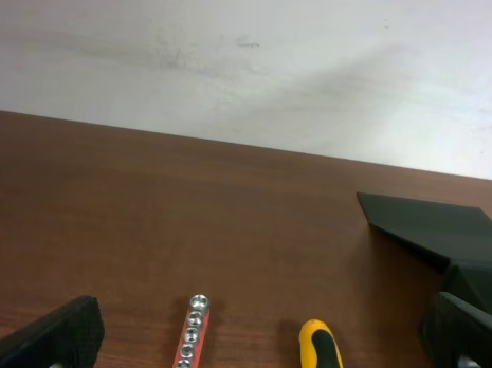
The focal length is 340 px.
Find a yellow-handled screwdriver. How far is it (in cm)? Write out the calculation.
Location: (321, 354)
Edge pixels: (301, 351), (338, 349)
Size in the image = √((338 − 301)² + (351 − 349)²) = 37 px
True size ≈ 2.7 cm
Depth = focal length × true size ÷ size in the image = 340 × 2.7 ÷ 37 = 24.8 cm
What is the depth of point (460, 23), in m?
0.528
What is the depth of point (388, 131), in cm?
61.7
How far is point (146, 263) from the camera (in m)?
0.334
